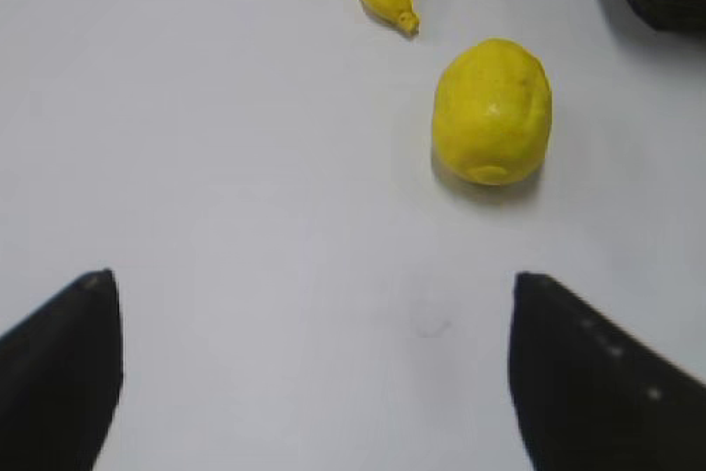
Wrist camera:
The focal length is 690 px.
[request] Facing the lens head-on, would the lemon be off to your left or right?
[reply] Left.
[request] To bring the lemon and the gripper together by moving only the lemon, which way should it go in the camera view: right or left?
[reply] Left.
